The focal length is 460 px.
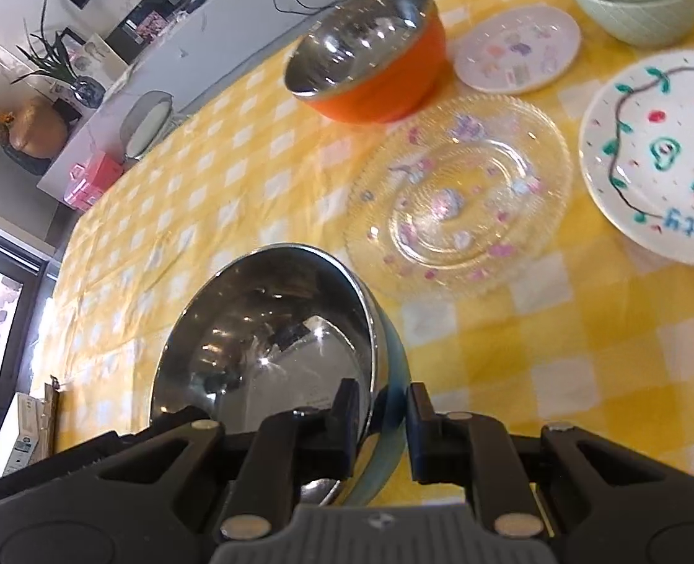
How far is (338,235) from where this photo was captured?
0.314 metres

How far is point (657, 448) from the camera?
15.1cm

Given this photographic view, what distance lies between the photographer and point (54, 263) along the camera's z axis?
233.9 cm

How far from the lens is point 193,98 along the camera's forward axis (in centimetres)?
179.3

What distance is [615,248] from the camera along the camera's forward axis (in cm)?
19.7

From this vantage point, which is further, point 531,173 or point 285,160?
point 285,160

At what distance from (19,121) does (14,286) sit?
1012mm

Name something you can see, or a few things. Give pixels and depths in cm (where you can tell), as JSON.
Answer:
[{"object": "small white plate", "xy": [518, 49], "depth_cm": 28.8}, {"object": "clear patterned glass plate", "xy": [460, 194]}, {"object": "orange steel-lined bowl", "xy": [373, 58]}]

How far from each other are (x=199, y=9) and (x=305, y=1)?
400 millimetres

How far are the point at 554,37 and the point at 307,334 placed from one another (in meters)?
0.264

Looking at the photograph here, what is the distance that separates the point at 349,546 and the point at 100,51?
7.600 feet

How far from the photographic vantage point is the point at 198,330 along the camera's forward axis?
0.649 feet

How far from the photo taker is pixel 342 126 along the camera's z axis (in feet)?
1.220

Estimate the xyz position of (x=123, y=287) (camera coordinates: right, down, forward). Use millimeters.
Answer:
(-264, 7, 505)

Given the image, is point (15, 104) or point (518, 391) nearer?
point (518, 391)

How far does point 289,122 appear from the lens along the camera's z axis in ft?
1.402

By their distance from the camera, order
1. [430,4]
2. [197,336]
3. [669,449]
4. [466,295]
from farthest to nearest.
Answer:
[430,4] → [466,295] → [197,336] → [669,449]

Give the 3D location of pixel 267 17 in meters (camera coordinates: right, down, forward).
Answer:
(-0.306, -0.969, 1.498)
